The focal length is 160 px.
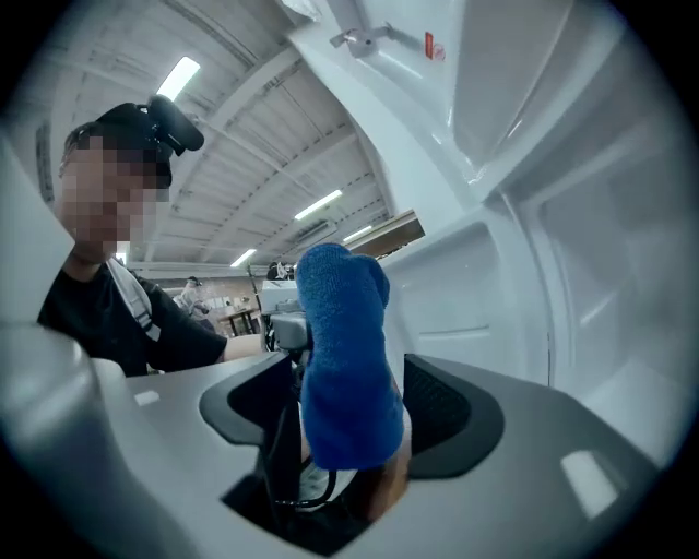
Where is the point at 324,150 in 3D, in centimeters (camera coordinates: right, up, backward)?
(-38.7, 206.9, -230.9)

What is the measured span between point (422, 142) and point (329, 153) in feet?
9.101

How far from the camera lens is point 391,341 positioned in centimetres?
35.6

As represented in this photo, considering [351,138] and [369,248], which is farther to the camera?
[351,138]

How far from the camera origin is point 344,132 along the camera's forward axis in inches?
85.05

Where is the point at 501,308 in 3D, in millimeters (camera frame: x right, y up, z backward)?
(220, -46, -185)

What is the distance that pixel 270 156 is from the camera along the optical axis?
219.8 centimetres

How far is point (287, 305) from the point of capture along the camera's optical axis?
200mm

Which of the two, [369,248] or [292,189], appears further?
[292,189]

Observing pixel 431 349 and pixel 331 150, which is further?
pixel 331 150

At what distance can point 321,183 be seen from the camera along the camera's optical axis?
3263 mm

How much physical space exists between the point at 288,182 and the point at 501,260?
330.5cm

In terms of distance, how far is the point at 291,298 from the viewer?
0.211 metres

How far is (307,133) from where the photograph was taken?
2.063 meters

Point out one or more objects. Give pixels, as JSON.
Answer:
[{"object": "cloth", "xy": [344, 361]}]

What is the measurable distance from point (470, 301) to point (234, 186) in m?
3.509

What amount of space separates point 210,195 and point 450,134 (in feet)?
11.809

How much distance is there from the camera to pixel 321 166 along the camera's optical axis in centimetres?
277.5
